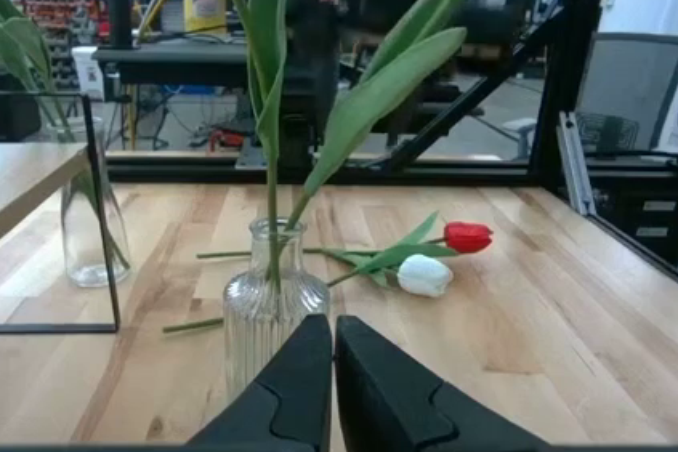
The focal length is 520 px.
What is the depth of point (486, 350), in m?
0.372
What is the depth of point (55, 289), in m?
0.440
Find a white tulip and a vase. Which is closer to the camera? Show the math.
White tulip: pixel (422, 274), depth ≈ 43.5 cm
Vase: pixel (266, 308), depth ≈ 25.9 cm
Comparison: 25.9 < 43.5
Closer: vase
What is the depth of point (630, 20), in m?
2.347
